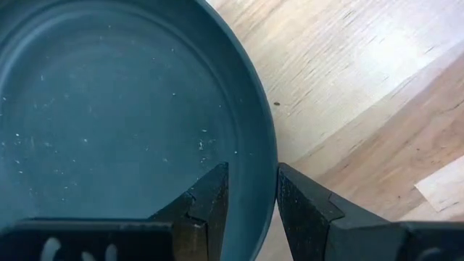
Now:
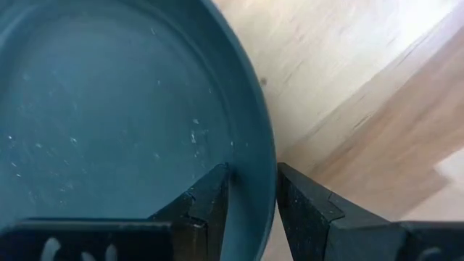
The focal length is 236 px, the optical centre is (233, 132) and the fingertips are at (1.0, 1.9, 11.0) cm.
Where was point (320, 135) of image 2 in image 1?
[320, 154]
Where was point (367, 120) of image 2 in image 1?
[362, 144]
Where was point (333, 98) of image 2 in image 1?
[335, 123]
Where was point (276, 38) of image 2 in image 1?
[289, 70]
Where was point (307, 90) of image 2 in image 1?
[313, 115]
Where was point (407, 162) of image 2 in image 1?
[393, 180]
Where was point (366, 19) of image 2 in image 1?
[366, 60]
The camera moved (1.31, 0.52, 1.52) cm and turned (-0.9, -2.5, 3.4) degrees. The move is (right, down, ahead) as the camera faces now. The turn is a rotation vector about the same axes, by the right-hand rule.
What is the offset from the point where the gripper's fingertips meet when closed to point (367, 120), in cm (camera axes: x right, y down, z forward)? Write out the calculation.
Same point in image 1: (362, 144)
Lens distortion: small
Without the rotation = (362, 144) rotated by (0.9, 2.5, -3.4) degrees = (376, 132)
Parallax in y = 132 - 120 = 12 px
Pixels from centre = 132 - 132 = 0 px
Depth = (focal length * move down - pixels from centre * move ahead) / parallax = (236 * 0.52 - 0 * 1.52) / 12 = (122.72 - 0) / 12 = 122.72 / 12 = 10.2 cm
Right of the camera = (x - centre x) * depth / focal length = (367 - 233) * 10.2 / 236 = 5.8 cm
Down from the camera = (y - centre y) * depth / focal length = (120 - 132) * 10.2 / 236 = -0.5 cm
From the fingertips = (right, down, depth) - fingertips = (5.8, -0.5, 10.2) - (1.0, 1.9, 11.0) = (4.8, -2.4, -0.8) cm
Between the fingers? no
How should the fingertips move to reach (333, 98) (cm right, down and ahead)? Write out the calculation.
Same point in image 1: (335, 123)
Lens distortion: small, but the shift is too small to rely on once the turn is undone
Estimated depth: about 10.3 cm
Right of the camera = (x - centre x) * depth / focal length = (333 - 233) * 10.3 / 236 = 4.4 cm
Down from the camera = (y - centre y) * depth / focal length = (98 - 132) * 10.3 / 236 = -1.5 cm
From the fingertips = (right, down, depth) - fingertips = (4.4, -1.5, 10.3) - (1.0, 1.9, 11.0) = (3.4, -3.4, -0.7) cm
Between the fingers? no
